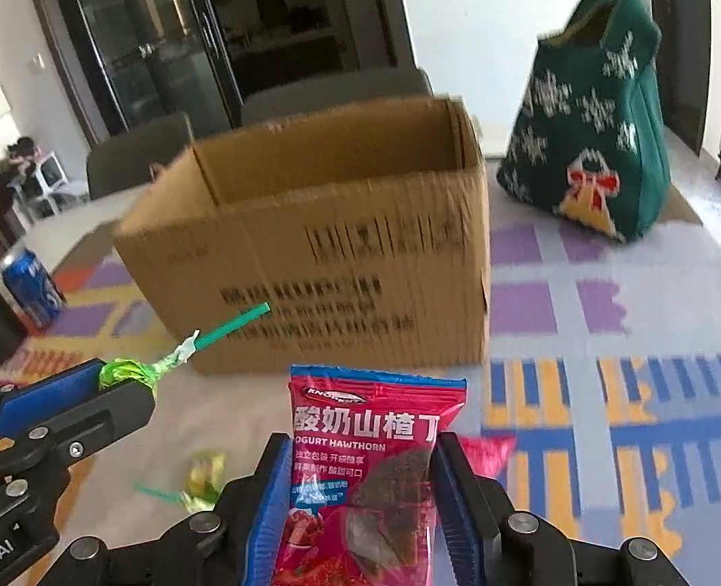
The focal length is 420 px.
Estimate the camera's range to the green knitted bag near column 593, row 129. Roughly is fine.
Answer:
approx. 31 cm
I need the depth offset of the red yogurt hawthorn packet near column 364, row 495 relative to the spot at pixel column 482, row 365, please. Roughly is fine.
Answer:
approx. -18 cm
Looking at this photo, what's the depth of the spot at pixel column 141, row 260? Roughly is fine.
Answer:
approx. 25 cm
